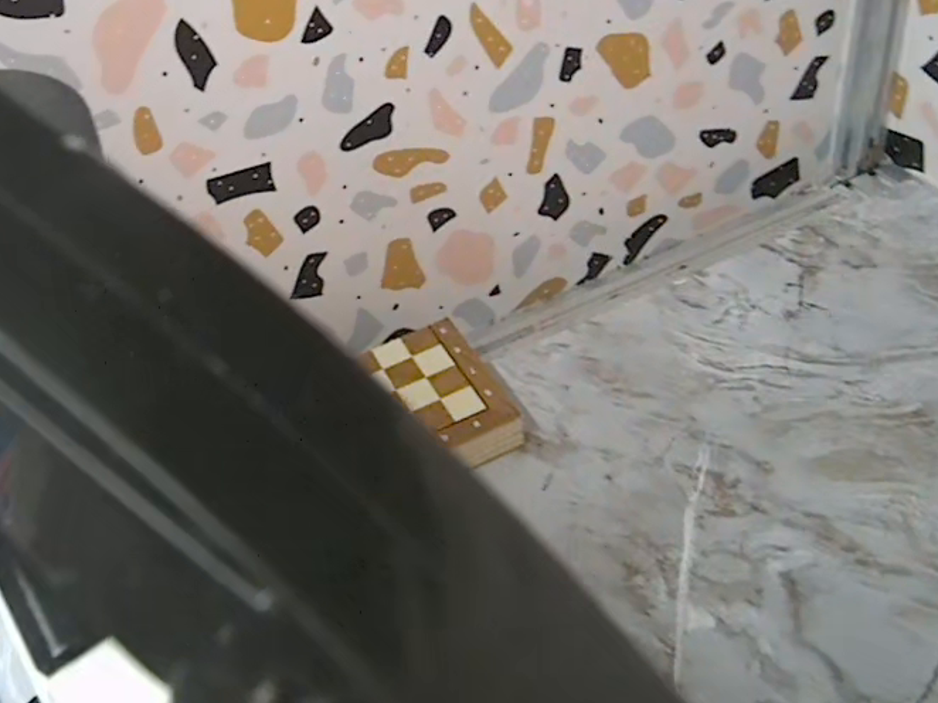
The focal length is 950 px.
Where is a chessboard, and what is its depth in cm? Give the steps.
Location: (427, 364)
Endpoints: (402, 336), (500, 454)
Size in the image = √((500 - 402)² + (454 - 336)²) = 153 px
Actual size ≈ 12.3 cm
Distance from the camera = focal length · actual size / size in the image = 950 · 12.3 / 153 = 76.4 cm
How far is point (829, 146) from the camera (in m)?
0.926
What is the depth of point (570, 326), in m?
0.798
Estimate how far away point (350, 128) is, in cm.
74.6
